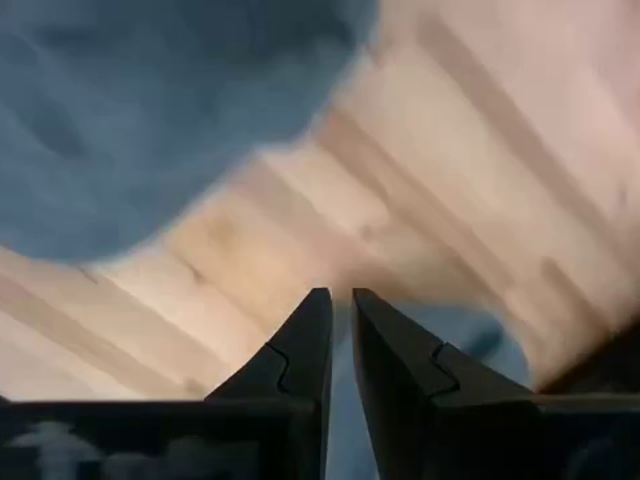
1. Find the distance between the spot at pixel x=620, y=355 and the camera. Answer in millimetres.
It's 331 millimetres away.
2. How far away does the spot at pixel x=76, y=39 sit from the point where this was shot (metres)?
About 0.202 metres.
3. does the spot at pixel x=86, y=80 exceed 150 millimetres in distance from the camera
Yes
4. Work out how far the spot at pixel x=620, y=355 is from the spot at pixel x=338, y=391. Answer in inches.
I get 8.5 inches.
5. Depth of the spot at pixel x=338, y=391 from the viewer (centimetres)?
32.7 centimetres.
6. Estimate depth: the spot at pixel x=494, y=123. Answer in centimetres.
Looks like 30.4 centimetres.
